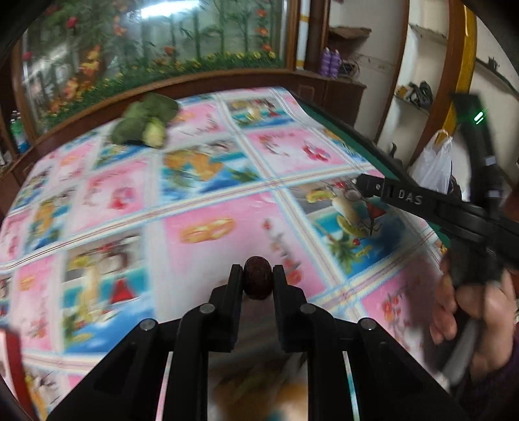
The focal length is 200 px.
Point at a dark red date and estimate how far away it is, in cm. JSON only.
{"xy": [256, 277], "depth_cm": 11.2}
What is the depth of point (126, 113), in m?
0.27
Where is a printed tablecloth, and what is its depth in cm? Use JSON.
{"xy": [200, 207], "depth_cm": 20.6}
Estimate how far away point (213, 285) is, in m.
0.15
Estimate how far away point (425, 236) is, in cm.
19.0
